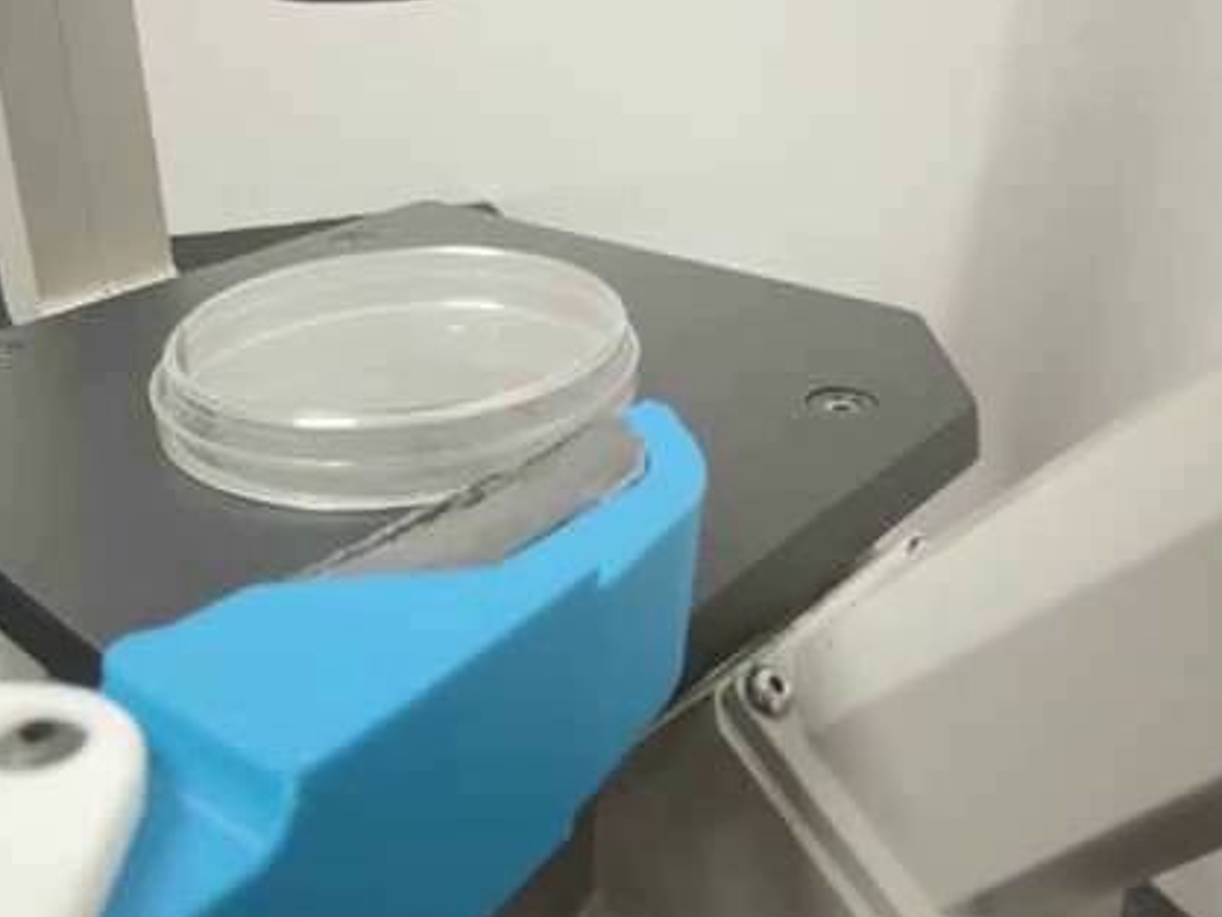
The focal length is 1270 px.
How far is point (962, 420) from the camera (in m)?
0.222
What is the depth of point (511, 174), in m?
0.977
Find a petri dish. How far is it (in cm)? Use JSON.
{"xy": [306, 423], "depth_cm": 20.6}
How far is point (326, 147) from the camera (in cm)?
97.2
